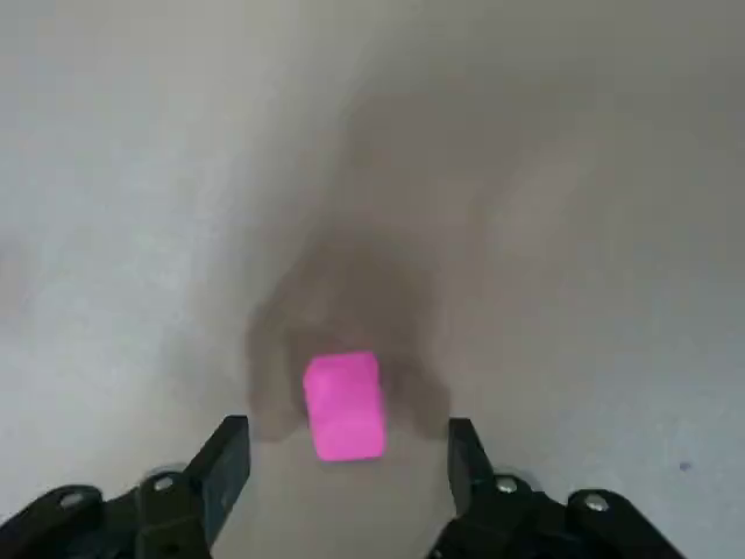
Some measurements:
Measured across, the pink block at (345, 407) comes to 2.4 centimetres.
The estimated length of the pink block at (345, 407) is 3.5 centimetres.
